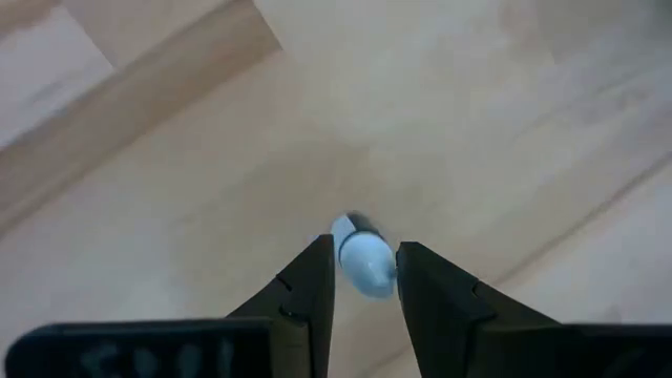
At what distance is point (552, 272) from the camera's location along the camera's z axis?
0.170 metres

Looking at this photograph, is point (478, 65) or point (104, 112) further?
point (478, 65)

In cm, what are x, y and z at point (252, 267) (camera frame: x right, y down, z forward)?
(-3.6, 3.1, 14.0)

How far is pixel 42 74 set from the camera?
11.1cm

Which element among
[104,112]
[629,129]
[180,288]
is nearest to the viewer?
[104,112]

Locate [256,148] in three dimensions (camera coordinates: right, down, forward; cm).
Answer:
(-3.1, -1.7, 12.9)

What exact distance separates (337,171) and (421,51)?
0.057 meters

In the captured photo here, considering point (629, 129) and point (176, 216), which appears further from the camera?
point (629, 129)

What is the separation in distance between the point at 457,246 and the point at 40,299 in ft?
0.561

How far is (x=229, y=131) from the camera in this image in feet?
0.413

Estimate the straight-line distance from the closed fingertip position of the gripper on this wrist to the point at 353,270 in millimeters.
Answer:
14

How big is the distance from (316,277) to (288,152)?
0.068m

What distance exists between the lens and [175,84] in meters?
0.119

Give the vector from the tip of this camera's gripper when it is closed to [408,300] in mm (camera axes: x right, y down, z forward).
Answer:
(9, 10, -17)

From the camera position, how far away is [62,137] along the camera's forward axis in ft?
0.381

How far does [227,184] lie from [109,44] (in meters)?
0.060

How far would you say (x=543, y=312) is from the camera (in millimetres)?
175

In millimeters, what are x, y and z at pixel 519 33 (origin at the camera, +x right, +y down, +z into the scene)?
(74, -65, 137)

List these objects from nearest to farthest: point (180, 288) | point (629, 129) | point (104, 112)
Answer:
point (104, 112) → point (180, 288) → point (629, 129)

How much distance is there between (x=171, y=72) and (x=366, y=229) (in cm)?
9.5

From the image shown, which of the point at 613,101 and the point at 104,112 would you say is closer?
the point at 104,112

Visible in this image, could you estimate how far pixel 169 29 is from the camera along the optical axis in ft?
0.375

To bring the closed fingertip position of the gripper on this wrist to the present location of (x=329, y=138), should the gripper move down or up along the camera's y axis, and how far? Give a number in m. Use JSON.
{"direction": "up", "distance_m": 0.040}

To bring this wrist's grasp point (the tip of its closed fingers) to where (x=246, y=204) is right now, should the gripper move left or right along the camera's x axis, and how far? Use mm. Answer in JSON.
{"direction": "left", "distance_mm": 46}

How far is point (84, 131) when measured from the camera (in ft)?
0.384

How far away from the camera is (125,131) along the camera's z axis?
4.70 inches

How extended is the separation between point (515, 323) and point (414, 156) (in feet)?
0.300
